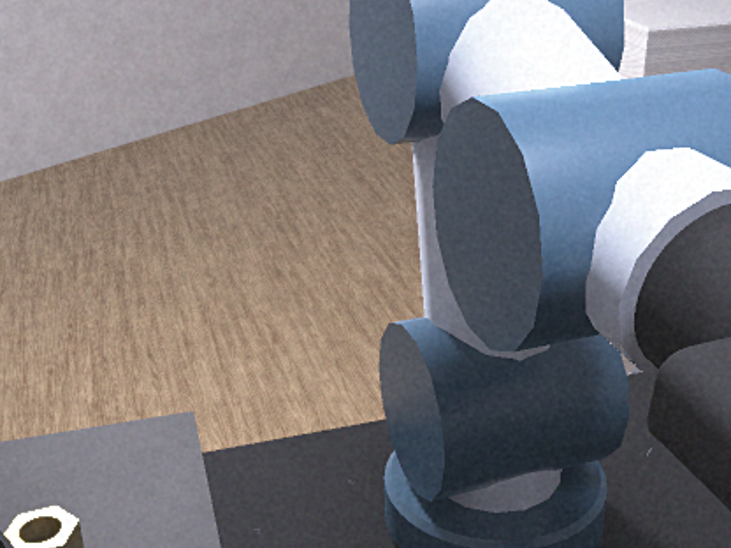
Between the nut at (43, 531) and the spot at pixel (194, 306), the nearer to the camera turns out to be the nut at (43, 531).
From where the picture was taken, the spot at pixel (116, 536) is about 62 cm away.
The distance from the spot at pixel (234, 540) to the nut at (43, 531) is 12 cm.
